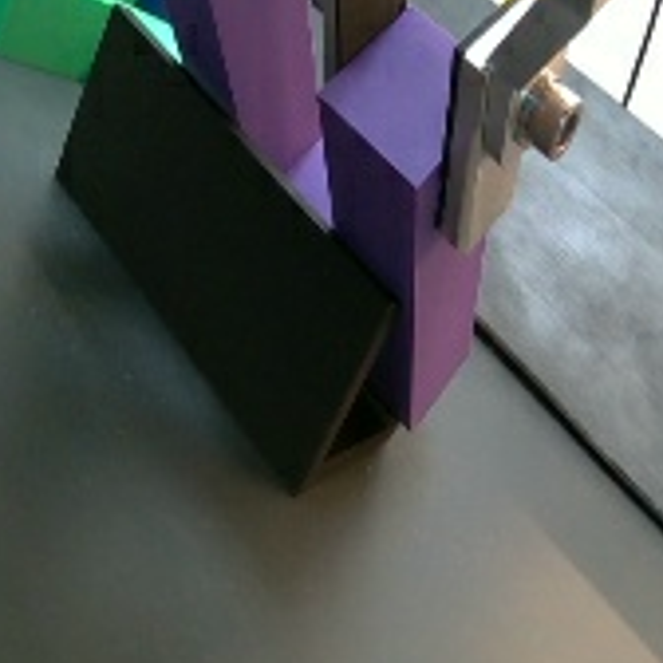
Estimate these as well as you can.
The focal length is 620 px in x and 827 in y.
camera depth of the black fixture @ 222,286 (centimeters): 17.8
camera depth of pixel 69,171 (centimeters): 20.8
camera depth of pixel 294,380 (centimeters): 16.7
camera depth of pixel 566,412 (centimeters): 35.5
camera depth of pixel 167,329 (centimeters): 18.9
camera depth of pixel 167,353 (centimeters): 18.0
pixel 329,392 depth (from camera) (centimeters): 16.2
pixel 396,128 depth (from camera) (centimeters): 12.8
